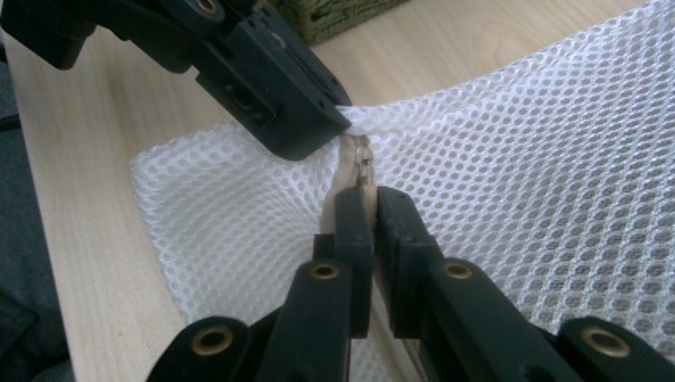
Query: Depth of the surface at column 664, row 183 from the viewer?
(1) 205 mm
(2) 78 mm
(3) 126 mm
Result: (3) 126 mm
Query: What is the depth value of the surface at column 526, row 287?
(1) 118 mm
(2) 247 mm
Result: (1) 118 mm
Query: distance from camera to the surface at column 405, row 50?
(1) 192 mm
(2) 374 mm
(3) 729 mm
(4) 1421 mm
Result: (1) 192 mm
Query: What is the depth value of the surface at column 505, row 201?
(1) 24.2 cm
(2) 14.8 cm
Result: (2) 14.8 cm
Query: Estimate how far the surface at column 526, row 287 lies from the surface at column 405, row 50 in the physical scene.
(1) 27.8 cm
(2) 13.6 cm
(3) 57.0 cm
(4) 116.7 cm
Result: (2) 13.6 cm
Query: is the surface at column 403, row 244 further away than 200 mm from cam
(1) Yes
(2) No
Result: (2) No
